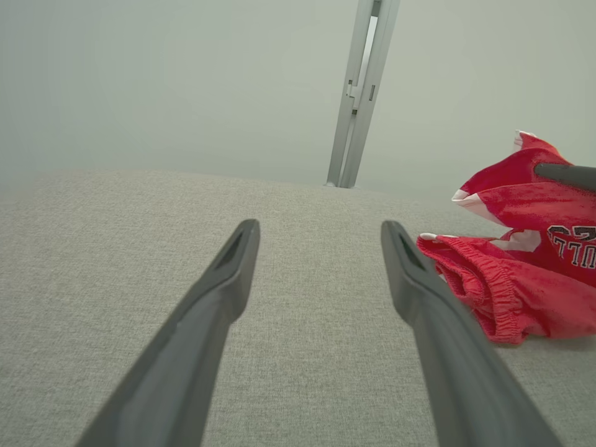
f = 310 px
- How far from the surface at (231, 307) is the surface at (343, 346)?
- 0.179 m
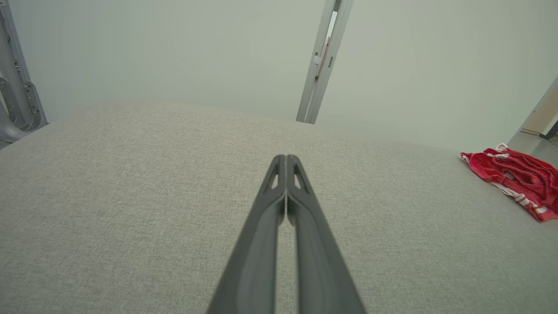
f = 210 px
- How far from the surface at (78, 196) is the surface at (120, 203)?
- 0.047 m
